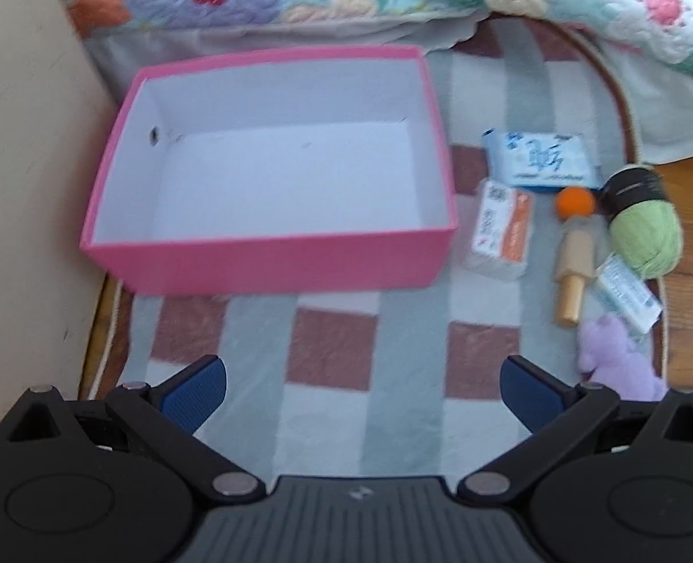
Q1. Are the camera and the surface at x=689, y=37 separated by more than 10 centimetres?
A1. yes

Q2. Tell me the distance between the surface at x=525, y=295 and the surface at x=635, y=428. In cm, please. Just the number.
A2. 32.3

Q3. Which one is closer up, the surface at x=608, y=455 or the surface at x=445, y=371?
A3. surface at x=608, y=455

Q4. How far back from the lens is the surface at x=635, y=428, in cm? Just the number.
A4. 7.9

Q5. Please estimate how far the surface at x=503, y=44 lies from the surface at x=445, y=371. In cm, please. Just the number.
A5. 40.8

